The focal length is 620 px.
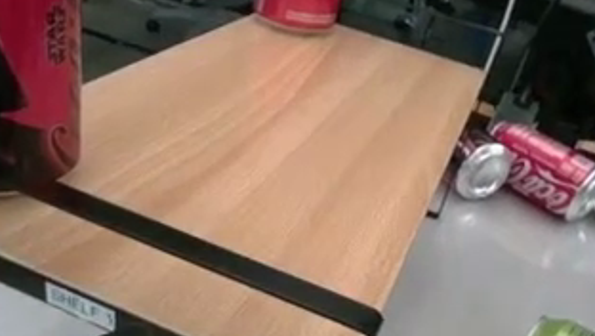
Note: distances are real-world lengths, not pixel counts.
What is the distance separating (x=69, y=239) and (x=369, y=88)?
252 mm

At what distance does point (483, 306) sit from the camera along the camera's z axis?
1.585 feet

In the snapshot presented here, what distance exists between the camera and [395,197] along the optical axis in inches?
11.85

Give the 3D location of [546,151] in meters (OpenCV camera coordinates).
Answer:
(0.257, -0.016, 0.634)

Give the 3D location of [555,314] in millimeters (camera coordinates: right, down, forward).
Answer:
(214, 120, 495)

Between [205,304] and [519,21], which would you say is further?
[519,21]

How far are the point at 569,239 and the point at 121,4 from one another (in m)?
3.48

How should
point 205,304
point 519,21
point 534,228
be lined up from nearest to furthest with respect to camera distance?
point 205,304
point 534,228
point 519,21

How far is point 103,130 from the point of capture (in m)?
0.30

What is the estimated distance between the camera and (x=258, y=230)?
0.835ft

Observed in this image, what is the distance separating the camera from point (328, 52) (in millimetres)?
477

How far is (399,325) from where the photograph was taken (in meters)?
0.44

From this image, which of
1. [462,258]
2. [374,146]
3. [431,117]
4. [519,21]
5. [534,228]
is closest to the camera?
[374,146]

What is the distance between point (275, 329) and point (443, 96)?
0.938 ft

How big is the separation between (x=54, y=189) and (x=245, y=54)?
0.26 metres

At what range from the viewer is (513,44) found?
1.10 m

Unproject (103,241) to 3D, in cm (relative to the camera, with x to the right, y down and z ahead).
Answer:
(-7.1, 2.7, 22.7)

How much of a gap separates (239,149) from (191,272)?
0.334ft

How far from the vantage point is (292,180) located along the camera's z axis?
0.970 feet

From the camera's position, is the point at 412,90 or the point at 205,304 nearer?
the point at 205,304

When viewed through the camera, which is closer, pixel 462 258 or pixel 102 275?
pixel 102 275

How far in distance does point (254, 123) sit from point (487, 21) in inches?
36.40

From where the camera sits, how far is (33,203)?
238 millimetres
